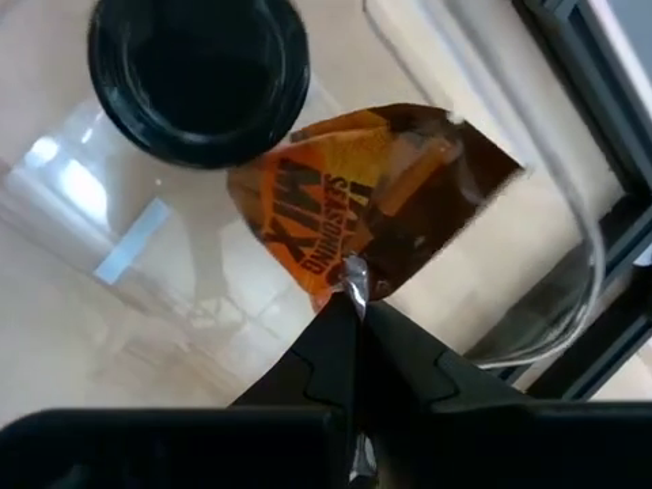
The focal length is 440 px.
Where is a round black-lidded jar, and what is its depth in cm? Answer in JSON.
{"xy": [201, 69], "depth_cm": 9.0}
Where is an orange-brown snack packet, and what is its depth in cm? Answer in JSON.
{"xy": [385, 175], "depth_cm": 9.8}
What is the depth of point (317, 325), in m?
0.088
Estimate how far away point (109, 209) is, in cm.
19.3
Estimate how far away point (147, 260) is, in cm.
20.2
